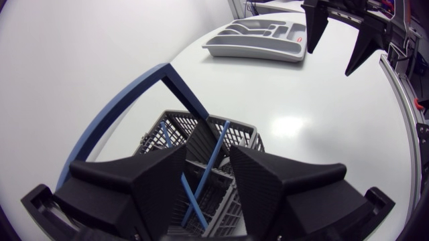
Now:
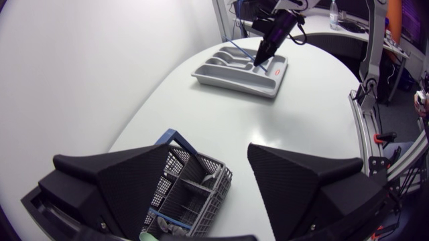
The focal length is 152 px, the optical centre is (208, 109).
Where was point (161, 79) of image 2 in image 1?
[169, 59]
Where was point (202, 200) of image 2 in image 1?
[218, 195]
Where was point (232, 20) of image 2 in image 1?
[243, 3]
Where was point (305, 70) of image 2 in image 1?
[329, 37]
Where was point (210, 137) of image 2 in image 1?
[229, 109]
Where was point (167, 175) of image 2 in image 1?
hidden
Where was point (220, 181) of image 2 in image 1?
hidden
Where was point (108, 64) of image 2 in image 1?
[109, 42]
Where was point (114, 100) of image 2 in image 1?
[115, 81]
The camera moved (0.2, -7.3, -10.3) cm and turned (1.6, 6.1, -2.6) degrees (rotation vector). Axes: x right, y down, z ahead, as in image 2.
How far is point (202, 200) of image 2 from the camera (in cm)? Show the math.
In image 1: (218, 195)
Lens distortion: too large to triangulate
Depth by eye ≈ 31.1 cm
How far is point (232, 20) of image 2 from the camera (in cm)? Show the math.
In image 1: (243, 3)
Lens distortion: too large to triangulate
Depth by eye ≈ 136.8 cm
